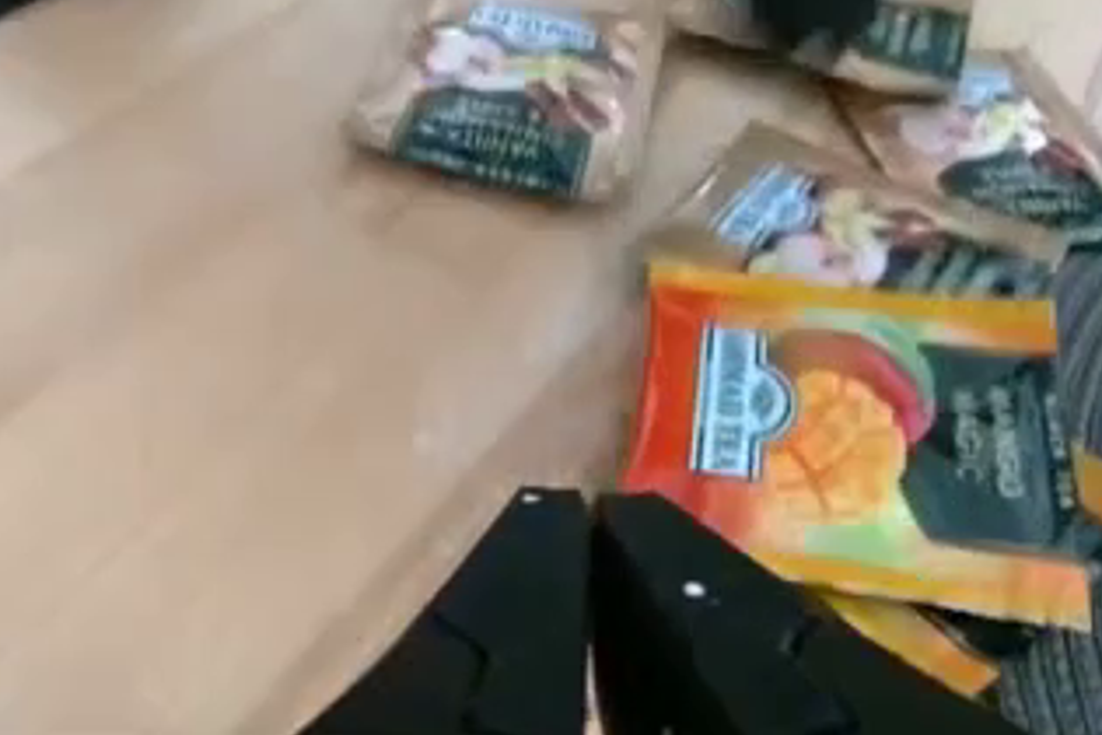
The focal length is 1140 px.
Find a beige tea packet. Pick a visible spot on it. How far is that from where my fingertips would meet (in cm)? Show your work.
Where the fingertips would meet: pixel (582, 513), depth ≈ 10.9 cm
Beige tea packet: pixel (792, 211), depth ≈ 24.6 cm
Ahead = object depth - fingertip depth = 24.6 - 10.9 = 13.7 cm
Right of the fingertips ≈ 5.9 cm
Down from the fingertips ≈ -4.2 cm
Straight-line distance = √(ahead² + right² + down²) = √(13.7² + 5.9² + (-4.2)²) = 15.5 cm
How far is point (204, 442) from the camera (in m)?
0.193
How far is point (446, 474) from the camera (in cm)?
19.5
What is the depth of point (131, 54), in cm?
26.5
